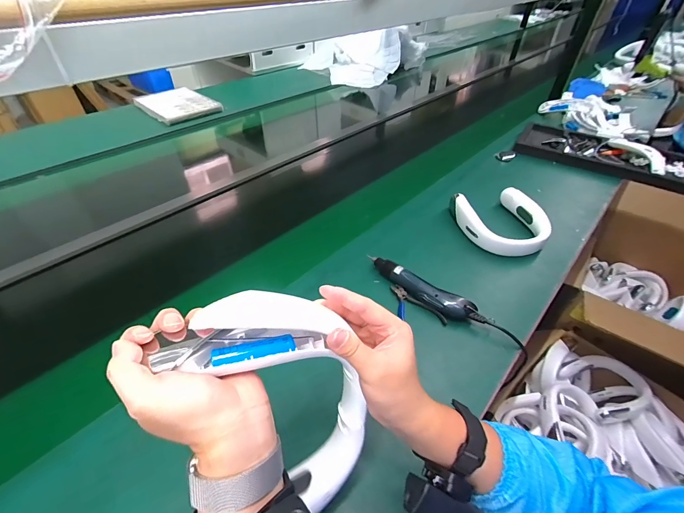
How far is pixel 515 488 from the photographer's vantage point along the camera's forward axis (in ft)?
1.023

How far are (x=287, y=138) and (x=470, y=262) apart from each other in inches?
67.25

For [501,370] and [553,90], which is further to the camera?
[553,90]

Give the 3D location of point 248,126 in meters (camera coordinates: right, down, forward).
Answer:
(-0.664, -0.929, 2.318)

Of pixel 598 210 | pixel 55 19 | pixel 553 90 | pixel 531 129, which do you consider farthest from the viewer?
pixel 553 90

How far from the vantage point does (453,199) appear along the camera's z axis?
2.692 feet

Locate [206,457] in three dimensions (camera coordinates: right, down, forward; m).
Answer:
(-0.094, 0.140, 0.226)

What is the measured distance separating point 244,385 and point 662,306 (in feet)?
6.053

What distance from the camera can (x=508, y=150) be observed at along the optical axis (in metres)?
1.132

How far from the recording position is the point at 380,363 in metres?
0.288

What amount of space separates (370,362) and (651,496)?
0.278 m

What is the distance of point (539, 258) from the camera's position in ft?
2.379

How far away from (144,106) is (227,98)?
58.3 centimetres

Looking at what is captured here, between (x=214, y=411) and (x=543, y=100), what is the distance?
174.6 centimetres

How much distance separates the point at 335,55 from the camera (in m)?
1.835

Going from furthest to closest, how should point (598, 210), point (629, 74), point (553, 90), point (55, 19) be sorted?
point (629, 74) → point (553, 90) → point (598, 210) → point (55, 19)

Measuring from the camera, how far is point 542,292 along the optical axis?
0.673 metres

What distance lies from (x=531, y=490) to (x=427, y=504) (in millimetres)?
106

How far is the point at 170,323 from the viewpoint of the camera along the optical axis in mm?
260

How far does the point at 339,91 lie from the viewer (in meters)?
1.908

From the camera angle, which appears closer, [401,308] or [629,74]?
[401,308]

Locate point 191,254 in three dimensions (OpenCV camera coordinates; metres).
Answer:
(-0.659, -0.007, 1.425)

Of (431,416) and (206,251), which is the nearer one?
(431,416)
